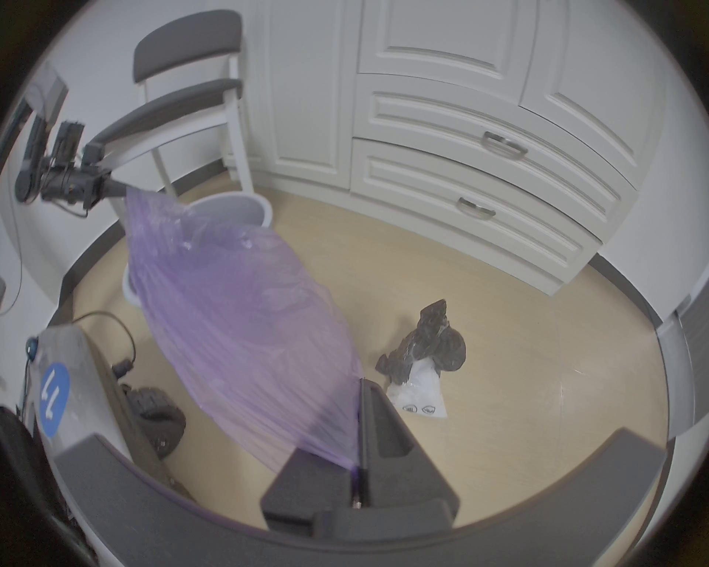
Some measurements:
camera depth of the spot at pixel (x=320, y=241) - 57.4cm
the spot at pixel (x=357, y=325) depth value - 40.5cm
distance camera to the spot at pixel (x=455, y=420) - 28.1cm
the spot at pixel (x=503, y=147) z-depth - 30.9cm
